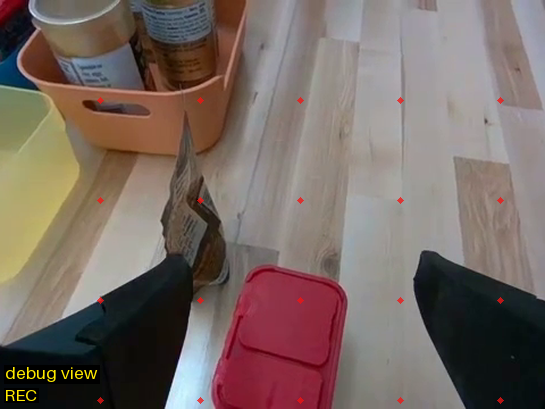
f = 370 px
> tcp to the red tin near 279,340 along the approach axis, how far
3.0 cm.
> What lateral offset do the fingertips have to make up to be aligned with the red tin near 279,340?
Left: 0.6 cm.
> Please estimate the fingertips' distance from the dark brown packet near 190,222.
11.2 cm.
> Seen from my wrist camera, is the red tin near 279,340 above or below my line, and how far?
Down: 5.0 cm.
